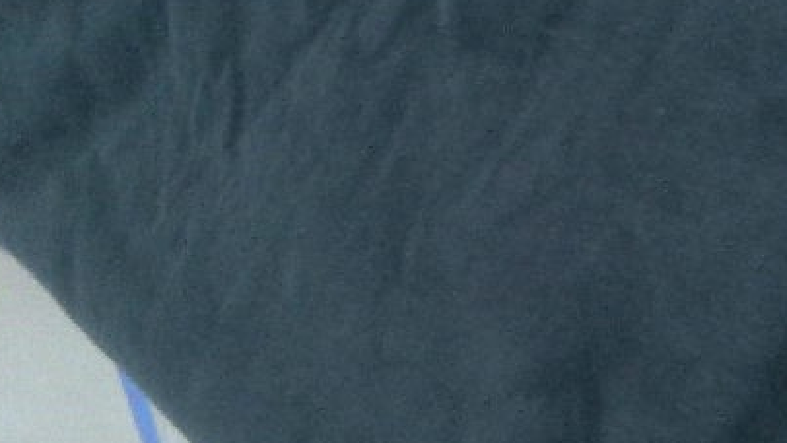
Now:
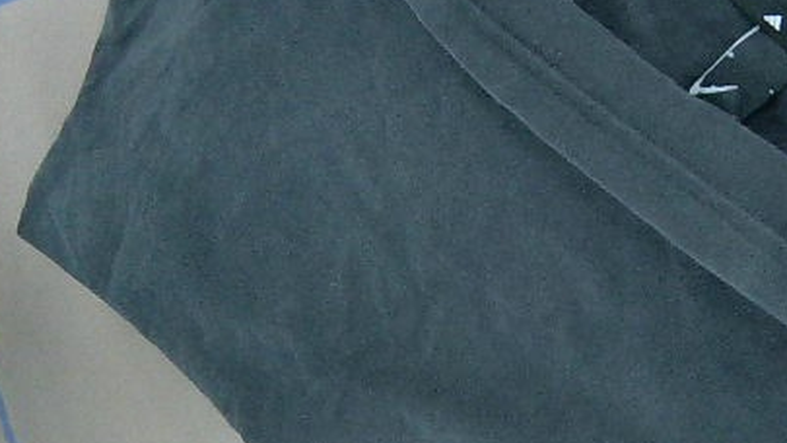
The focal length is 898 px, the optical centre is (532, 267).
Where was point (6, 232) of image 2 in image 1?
out of view
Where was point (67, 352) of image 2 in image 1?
out of view
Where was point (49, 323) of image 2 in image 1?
out of view
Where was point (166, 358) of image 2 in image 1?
out of view
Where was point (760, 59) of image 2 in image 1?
out of view
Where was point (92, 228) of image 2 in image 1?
out of view
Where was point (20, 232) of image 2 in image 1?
out of view
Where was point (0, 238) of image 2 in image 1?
out of view
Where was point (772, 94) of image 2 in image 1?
out of view
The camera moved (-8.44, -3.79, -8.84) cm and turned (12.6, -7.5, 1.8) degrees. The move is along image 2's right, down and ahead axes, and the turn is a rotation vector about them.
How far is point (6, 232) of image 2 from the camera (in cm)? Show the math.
Same point in image 1: out of view, so can't triangulate
Depth by eye ≈ 52.7 cm
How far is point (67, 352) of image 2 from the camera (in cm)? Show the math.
Same point in image 1: out of view, so can't triangulate
Depth by eye ≈ 53.1 cm
